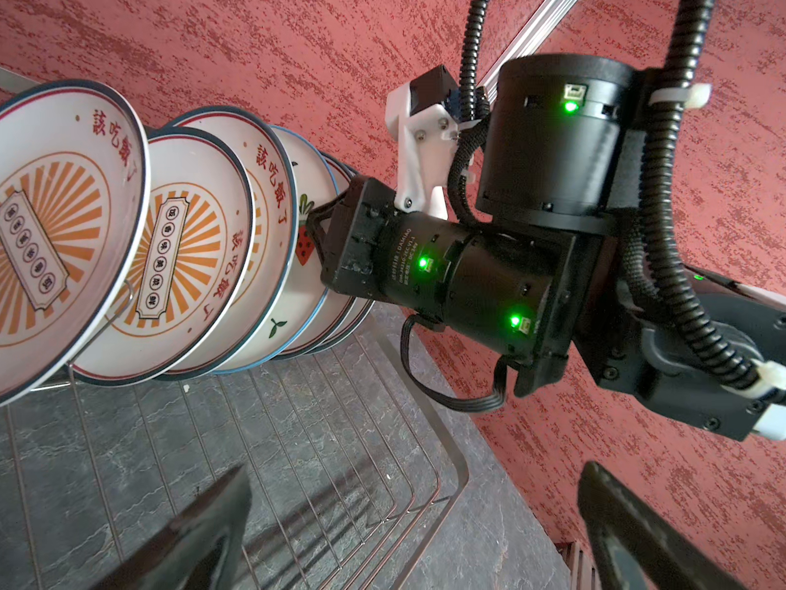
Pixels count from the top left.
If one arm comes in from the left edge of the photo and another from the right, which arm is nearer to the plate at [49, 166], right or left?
Left
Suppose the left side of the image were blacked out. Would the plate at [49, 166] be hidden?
Yes
